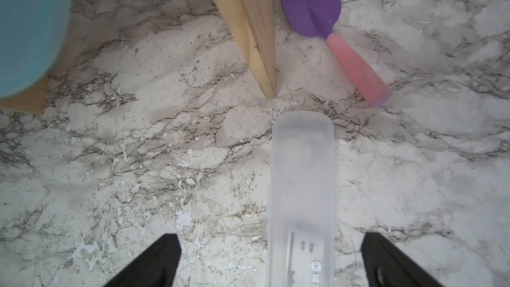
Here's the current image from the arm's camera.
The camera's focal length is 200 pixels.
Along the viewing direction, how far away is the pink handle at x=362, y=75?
I'd say 22.1 centimeters.

